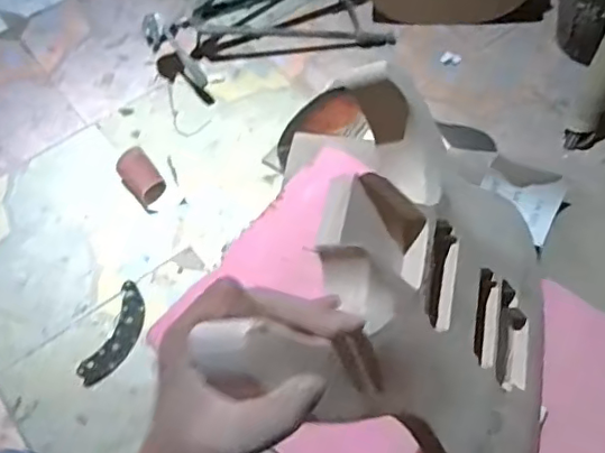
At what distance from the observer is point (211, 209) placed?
4.222 ft

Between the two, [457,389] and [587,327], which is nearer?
[457,389]

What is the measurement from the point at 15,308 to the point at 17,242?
137 mm

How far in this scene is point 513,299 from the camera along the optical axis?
1.921 ft

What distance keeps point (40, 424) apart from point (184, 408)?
0.911m

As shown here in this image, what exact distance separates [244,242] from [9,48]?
3.355 feet

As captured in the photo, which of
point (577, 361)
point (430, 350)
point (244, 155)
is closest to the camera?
point (430, 350)

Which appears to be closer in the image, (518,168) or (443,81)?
(518,168)

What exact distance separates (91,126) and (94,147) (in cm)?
6.8

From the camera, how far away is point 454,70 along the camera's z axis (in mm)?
1403

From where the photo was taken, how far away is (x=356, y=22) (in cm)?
150.9

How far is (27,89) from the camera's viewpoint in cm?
147.8

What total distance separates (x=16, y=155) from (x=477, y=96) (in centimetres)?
100.1

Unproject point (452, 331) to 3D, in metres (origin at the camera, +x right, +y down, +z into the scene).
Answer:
(0.114, 0.078, 0.468)

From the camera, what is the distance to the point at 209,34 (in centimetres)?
145.3

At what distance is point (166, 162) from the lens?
1338 millimetres

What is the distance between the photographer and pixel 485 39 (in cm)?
142.5

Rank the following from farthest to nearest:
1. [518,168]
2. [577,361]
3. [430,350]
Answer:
[518,168]
[577,361]
[430,350]

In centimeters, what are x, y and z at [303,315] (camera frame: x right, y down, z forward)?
(0.2, 4.8, 34.9)

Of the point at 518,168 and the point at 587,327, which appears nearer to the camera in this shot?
the point at 587,327

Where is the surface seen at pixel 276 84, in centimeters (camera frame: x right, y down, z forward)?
(-5.2, -32.4, 144.4)

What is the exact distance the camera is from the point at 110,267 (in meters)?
1.273

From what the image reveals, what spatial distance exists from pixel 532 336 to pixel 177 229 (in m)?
0.842
